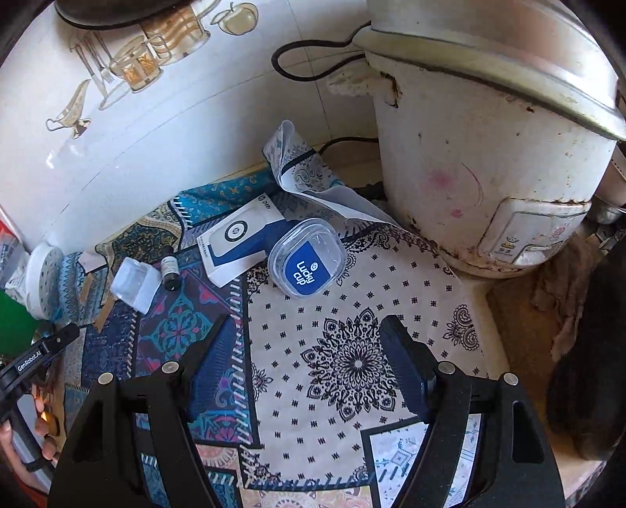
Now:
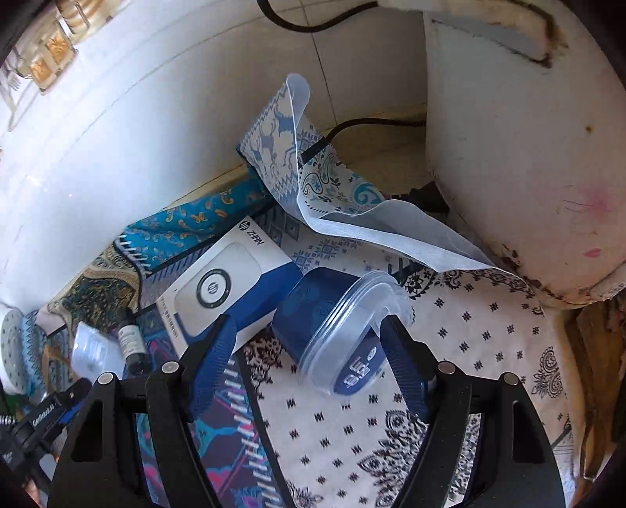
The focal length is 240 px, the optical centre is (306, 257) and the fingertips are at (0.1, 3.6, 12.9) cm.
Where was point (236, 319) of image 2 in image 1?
[246, 247]
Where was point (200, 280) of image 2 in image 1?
[228, 226]
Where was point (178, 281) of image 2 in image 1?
[213, 228]
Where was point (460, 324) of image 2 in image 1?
[386, 272]
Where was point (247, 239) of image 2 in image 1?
[261, 205]
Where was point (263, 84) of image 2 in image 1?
[284, 110]
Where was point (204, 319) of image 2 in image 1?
[227, 247]
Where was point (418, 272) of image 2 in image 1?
[364, 237]
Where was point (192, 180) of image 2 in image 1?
[232, 167]
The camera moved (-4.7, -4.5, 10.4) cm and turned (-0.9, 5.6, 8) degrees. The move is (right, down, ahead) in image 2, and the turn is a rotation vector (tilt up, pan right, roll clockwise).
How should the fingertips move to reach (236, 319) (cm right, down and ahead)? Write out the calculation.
In image 1: (246, 247)
Lens distortion: small
With the camera's turn undone = (246, 247) rotated by (0.9, -5.6, -8) degrees = (219, 253)
Shift in y = 253 - 319 = -66 px
Pixels from centre = 253 - 257 = -4 px
Depth = (focal length * move down - pixels from centre * move ahead) / shift = (240 * (-4.5) - (-4) * 10.4) / (-66) = (-1080 - (-41.6)) / (-66) = -1038.4 / (-66) = 15.7 cm
Right of the camera ≈ -4.9 cm
Down from the camera ≈ 4.3 cm
Offset = (right, down, depth) - fingertips = (-4.9, 4.3, 15.7) - (0.1, 3.6, 12.9) = (-5.0, 0.7, 2.8) cm
Between the fingers? no
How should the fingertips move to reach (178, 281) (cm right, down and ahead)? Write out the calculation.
In image 1: (213, 228)
Lens distortion: too large to triangulate
Depth ≈ 17.6 cm
Right of the camera ≈ -10.5 cm
Down from the camera ≈ 2.0 cm
Offset = (right, down, depth) - fingertips = (-10.5, 2.0, 17.6) - (0.1, 3.6, 12.9) = (-10.6, -1.6, 4.7) cm
Between the fingers? no
